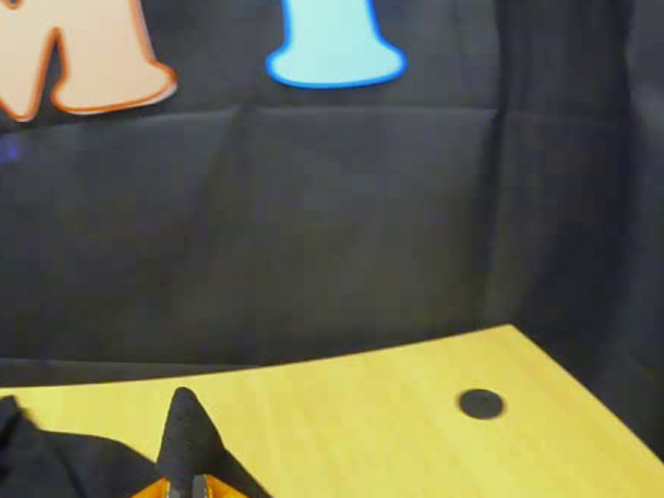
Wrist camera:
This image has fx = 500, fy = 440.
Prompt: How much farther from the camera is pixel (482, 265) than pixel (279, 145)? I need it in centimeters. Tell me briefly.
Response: Something like 8.8 cm.

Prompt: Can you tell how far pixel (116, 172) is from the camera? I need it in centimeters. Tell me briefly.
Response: 55.0 cm from the camera.

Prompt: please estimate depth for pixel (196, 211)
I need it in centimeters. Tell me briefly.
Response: The depth is 58.3 cm.

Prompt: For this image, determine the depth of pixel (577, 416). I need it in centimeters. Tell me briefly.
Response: I'd estimate 46.1 cm.

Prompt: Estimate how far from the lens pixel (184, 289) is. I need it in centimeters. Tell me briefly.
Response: Close to 60.8 cm.

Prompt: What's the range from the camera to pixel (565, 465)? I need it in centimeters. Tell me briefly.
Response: Close to 39.1 cm.

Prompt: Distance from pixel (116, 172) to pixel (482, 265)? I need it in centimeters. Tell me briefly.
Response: I'd say 49.2 cm.

